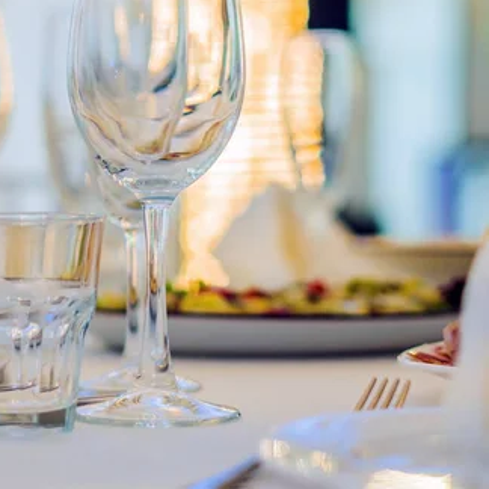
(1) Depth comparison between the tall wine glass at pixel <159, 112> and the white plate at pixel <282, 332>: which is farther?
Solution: The white plate.
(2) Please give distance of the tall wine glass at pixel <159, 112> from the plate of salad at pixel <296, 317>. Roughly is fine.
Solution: Roughly 28 centimetres.
